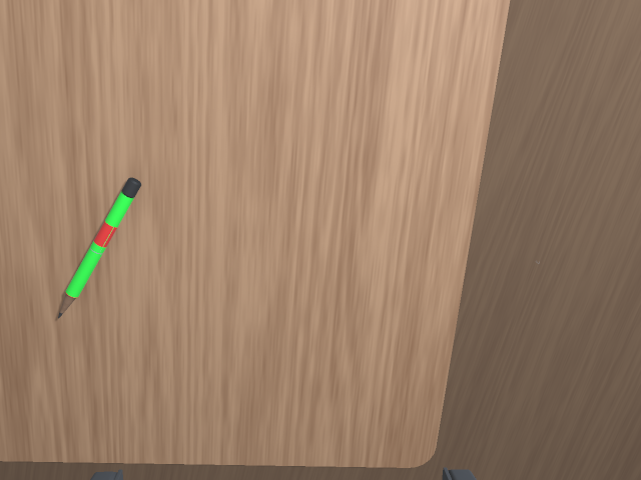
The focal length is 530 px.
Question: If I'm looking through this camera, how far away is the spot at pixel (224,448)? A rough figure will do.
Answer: Roughly 38 cm.

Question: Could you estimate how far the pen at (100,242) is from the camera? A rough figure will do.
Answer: It's roughly 32 cm from the lens.

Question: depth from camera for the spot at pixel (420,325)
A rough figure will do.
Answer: The depth is 37 cm.

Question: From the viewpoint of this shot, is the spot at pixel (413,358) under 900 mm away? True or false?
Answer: true

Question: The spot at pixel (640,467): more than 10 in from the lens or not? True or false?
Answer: true

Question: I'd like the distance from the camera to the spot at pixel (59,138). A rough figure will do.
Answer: About 31 cm.

